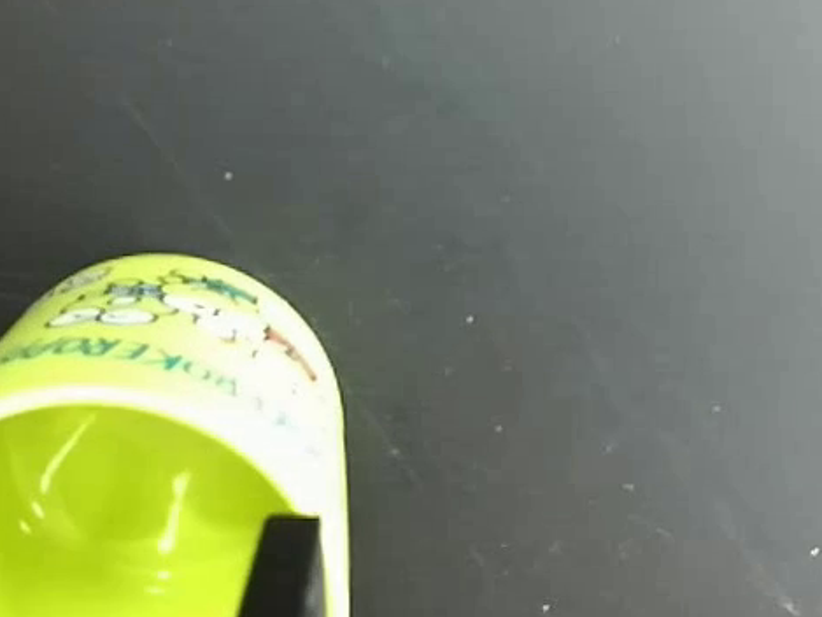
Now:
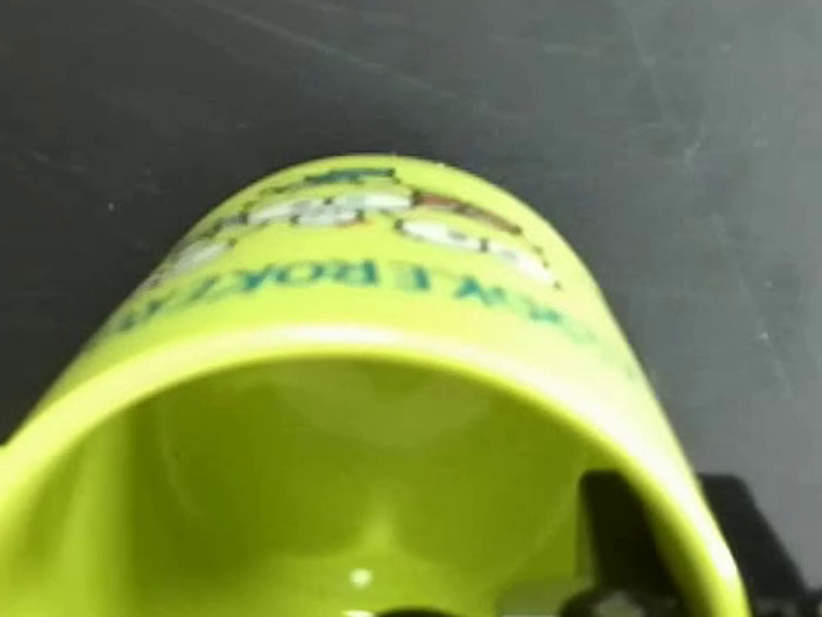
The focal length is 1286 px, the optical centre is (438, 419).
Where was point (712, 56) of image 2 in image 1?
[312, 267]
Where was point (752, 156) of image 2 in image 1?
[358, 330]
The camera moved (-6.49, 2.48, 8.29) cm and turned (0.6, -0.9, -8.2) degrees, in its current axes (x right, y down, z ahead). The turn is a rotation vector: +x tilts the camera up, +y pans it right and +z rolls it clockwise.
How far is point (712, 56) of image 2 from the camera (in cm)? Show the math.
In image 1: (312, 267)
Lens distortion: small
Corrected for the turn = (312, 267) rotated by (-0.6, 0.9, 8.2) degrees = (354, 266)
Shift in x = 354 - 712 = -358 px
Pixels from centre = 354 - 438 = -84 px
Depth = (focal length * move right - pixels from centre * move ahead) / shift = (1286 * (-6.49) - (-84) * 8.29) / (-358) = (-8346.14 - (-696.36)) / (-358) = -7649.78 / (-358) = 21.4 cm
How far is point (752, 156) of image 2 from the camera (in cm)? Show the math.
In image 1: (358, 330)
Lens distortion: small
Corrected for the turn = (358, 330) rotated by (-0.6, 0.9, 8.2) degrees = (391, 335)
Shift in x = 391 - 752 = -361 px
Pixels from centre = 391 - 438 = -47 px
Depth = (focal length * move right - pixels from centre * move ahead) / shift = (1286 * (-6.49) - (-47) * 8.29) / (-361) = (-8346.14 - (-389.63)) / (-361) = -7956.51 / (-361) = 22.0 cm
